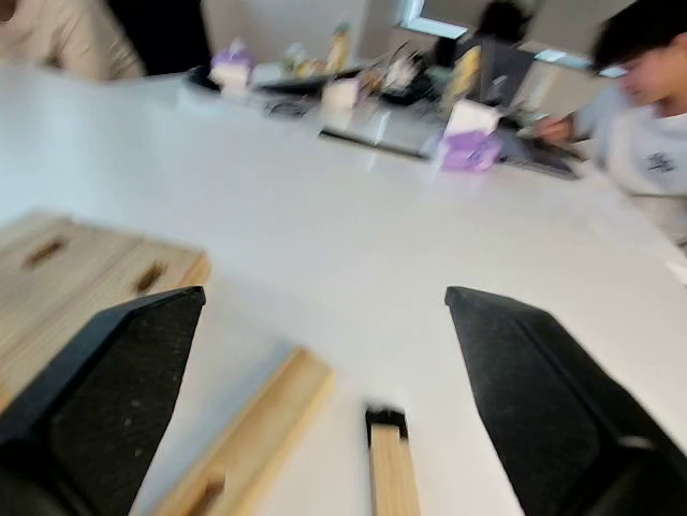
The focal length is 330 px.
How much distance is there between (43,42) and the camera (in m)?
0.837

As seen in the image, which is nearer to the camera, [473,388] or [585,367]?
[585,367]

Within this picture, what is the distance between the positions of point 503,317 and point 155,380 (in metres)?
0.080

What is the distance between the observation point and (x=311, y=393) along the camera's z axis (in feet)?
0.628

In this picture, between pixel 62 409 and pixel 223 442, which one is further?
pixel 223 442

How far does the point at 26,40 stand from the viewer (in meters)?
0.808

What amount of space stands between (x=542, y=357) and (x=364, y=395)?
0.541ft

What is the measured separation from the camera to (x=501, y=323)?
2.85 inches

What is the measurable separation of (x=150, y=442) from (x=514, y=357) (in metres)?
0.081

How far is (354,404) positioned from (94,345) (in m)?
0.170

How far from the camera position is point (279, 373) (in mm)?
198

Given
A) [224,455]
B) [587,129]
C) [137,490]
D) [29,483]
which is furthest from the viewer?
[587,129]

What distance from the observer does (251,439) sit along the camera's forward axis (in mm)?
170

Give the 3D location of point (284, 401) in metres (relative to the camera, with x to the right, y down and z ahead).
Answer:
(-0.030, 0.071, 0.185)

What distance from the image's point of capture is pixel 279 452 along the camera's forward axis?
0.167 meters

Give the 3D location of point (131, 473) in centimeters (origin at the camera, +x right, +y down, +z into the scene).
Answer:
(-4.2, 4.0, 6.6)

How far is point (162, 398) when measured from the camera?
7.8 cm

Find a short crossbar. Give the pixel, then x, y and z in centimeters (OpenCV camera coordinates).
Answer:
(393, 474), at (2.8, 10.0, 16.5)
